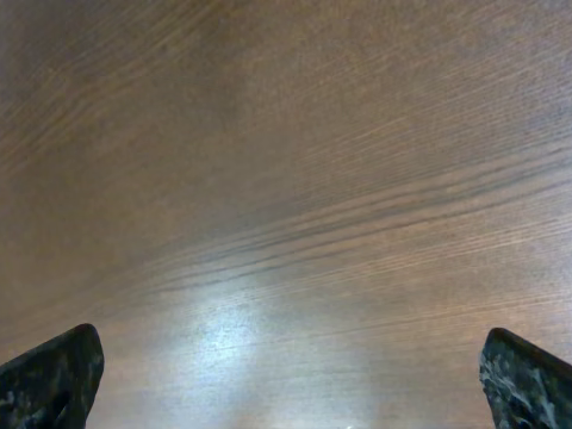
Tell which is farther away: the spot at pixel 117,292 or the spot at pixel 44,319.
the spot at pixel 44,319
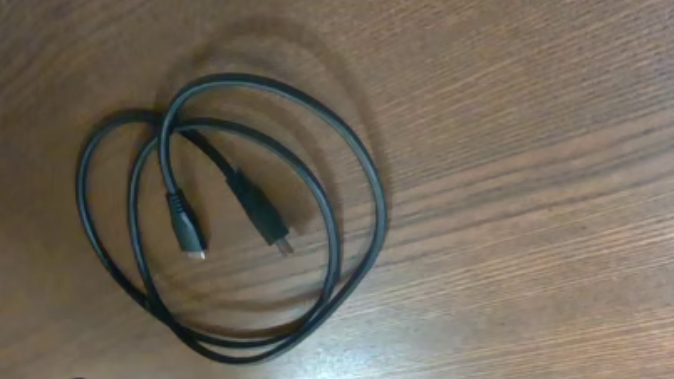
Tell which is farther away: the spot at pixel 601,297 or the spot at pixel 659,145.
the spot at pixel 601,297
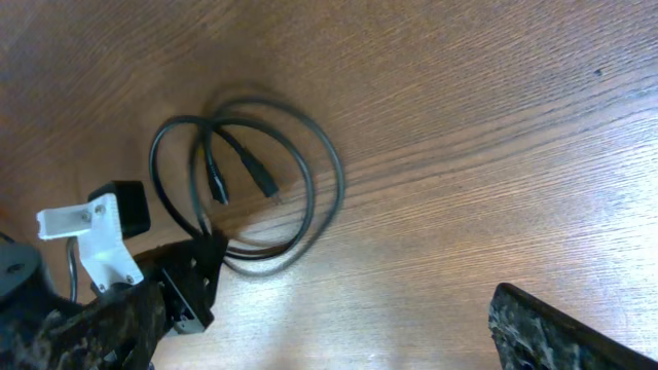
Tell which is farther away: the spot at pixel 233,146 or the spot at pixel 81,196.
the spot at pixel 81,196
